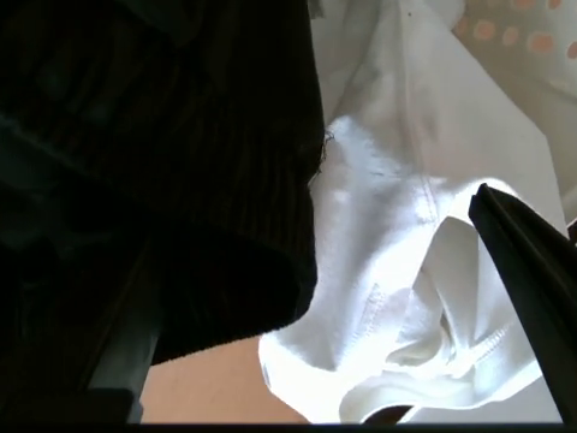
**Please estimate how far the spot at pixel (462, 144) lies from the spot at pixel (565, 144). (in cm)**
15.2

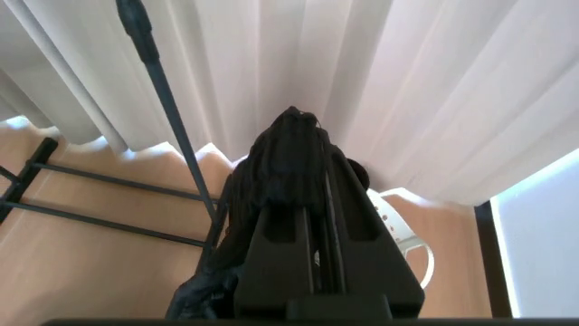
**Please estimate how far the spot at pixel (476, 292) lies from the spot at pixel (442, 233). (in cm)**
21.7

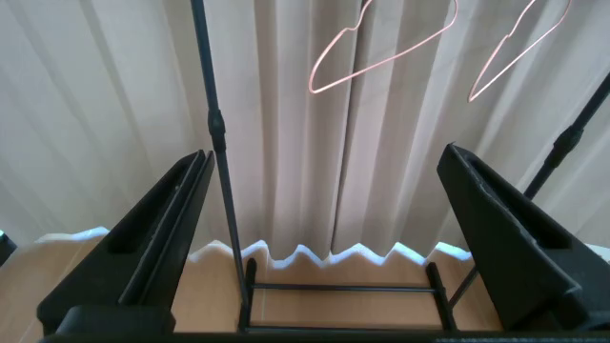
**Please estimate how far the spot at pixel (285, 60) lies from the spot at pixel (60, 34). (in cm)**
56.9

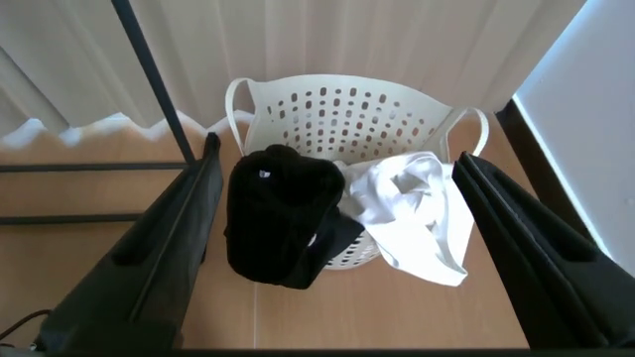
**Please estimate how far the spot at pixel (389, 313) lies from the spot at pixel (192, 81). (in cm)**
77.0

